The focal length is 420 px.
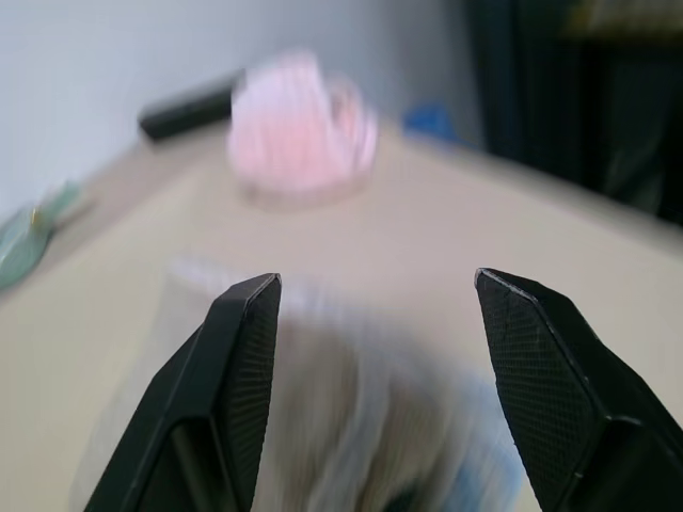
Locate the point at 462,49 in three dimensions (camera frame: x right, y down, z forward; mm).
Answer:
(283, -461, 935)

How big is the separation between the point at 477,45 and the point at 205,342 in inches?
37.62

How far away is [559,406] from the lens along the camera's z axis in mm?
66

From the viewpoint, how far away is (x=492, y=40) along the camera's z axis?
32.74 inches

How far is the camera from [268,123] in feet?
1.157

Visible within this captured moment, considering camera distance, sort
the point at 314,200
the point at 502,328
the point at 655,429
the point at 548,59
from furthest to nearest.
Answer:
the point at 548,59, the point at 314,200, the point at 502,328, the point at 655,429

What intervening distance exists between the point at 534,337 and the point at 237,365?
5.2cm

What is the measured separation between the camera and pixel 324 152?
348 millimetres

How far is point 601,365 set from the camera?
0.063m

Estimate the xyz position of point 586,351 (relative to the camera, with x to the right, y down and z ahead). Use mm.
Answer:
(39, 15, 65)

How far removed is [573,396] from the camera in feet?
0.206

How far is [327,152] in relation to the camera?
1.140 feet

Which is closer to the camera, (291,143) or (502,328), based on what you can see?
(502,328)

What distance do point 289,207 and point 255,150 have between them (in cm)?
6.3

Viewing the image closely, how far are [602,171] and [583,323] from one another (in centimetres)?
99.1

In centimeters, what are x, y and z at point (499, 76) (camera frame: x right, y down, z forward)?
(33.5, -36.7, 85.6)

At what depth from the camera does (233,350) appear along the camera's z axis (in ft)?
0.219

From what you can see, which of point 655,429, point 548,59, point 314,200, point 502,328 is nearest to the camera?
point 655,429

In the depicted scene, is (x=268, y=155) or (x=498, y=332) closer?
(x=498, y=332)

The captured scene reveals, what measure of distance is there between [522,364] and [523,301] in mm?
12

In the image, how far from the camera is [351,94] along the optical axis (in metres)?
0.377

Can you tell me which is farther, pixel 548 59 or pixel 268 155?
pixel 548 59

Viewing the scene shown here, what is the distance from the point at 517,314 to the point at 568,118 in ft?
3.108
